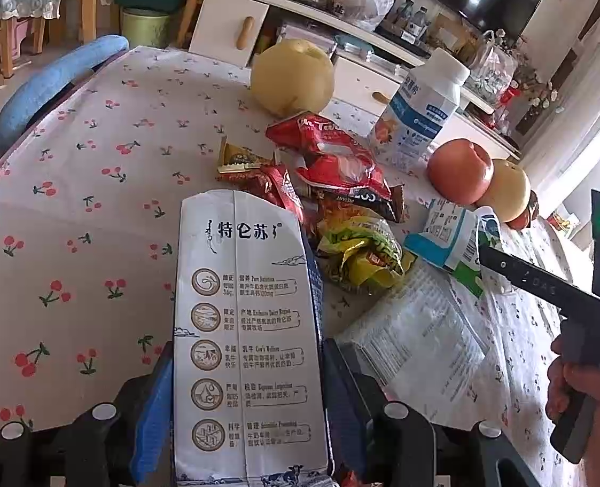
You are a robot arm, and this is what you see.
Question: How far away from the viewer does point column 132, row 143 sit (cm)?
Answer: ~20.4 cm

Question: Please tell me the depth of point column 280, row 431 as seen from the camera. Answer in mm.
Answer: ~89 mm

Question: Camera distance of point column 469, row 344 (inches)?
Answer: ~8.1 in

